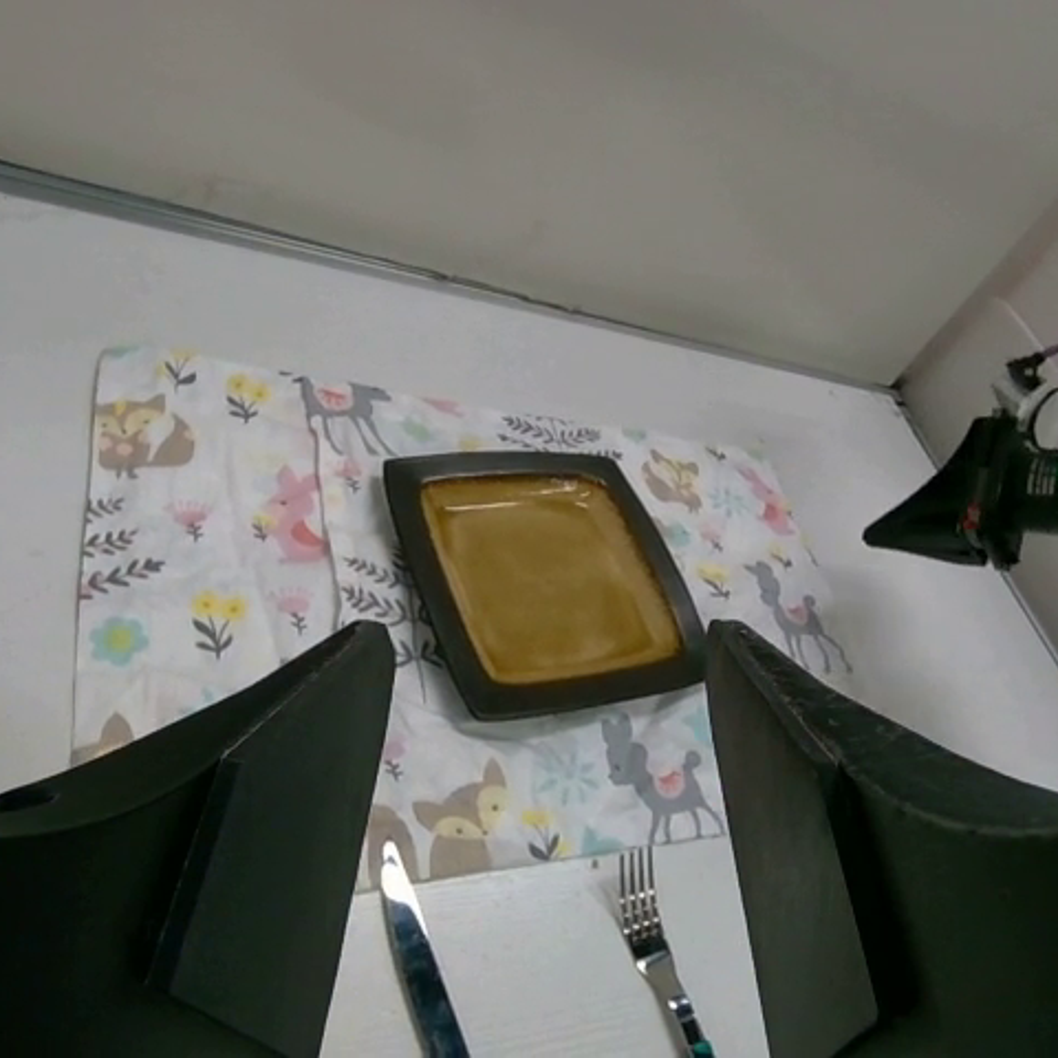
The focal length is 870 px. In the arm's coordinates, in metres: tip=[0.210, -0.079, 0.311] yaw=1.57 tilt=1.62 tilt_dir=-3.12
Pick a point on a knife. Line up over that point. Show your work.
Knife: pixel (417, 964)
Going straight down, the gripper lands at: (245, 1022)
Offset right in the image ≈ 0.070 m
Offset up in the image ≈ 0.032 m
Image right, in the arm's axes = (cos(yaw), sin(yaw)) = (cos(1.57), sin(1.57)) = (0.001, 1.000)
Image up, in the arm's axes = (-sin(yaw), cos(yaw)) = (-1.000, 0.001)
Move = offset right × image right + offset up × image up = 0.070 × (0.001, 1.000) + 0.032 × (-1.000, 0.001) = (-0.032, 0.070) m
Target = tip + move = (0.210, -0.079) + (-0.032, 0.070) = (0.178, -0.009) m
Length of the move = √((-0.032)² + 0.070²) = 0.077 m
Lined up before moving (within 0.02 m)? 0.077 ≥ 0.02, so no
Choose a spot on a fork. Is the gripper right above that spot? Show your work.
Fork: pixel (642, 924)
Going straight down, the gripper lands at: (245, 1022)
Offset right in the image ≈ 0.192 m
Offset up in the image ≈ 0.067 m
Image right, in the arm's axes = (cos(yaw), sin(yaw)) = (cos(1.57), sin(1.57)) = (0.001, 1.000)
Image up, in the arm's axes = (-sin(yaw), cos(yaw)) = (-1.000, 0.001)
Move = offset right × image right + offset up × image up = 0.192 × (0.001, 1.000) + 0.067 × (-1.000, 0.001) = (-0.067, 0.192) m
Target = tip + move = (0.210, -0.079) + (-0.067, 0.192) = (0.143, 0.113) m
Length of the move = √((-0.067)² + 0.192²) = 0.203 m
Lined up (within 0.02 m)? 0.203 ≥ 0.02, so no
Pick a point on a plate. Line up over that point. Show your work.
Plate: pixel (543, 571)
Going straight down, the gripper lands at: (245, 1022)
Offset right in the image ≈ 0.126 m
Offset up in the image ≈ 0.286 m
Image right, in the arm's axes = (cos(yaw), sin(yaw)) = (cos(1.57), sin(1.57)) = (0.001, 1.000)
Image up, in the arm's axes = (-sin(yaw), cos(yaw)) = (-1.000, 0.001)
Move = offset right × image right + offset up × image up = 0.126 × (0.001, 1.000) + 0.286 × (-1.000, 0.001) = (-0.286, 0.126) m
Target = tip + move = (0.210, -0.079) + (-0.286, 0.126) = (-0.076, 0.047) m
Length of the move = √((-0.286)² + 0.126²) = 0.313 m
Lined up before moving (within 0.02 m)? 0.313 ≥ 0.02, so no
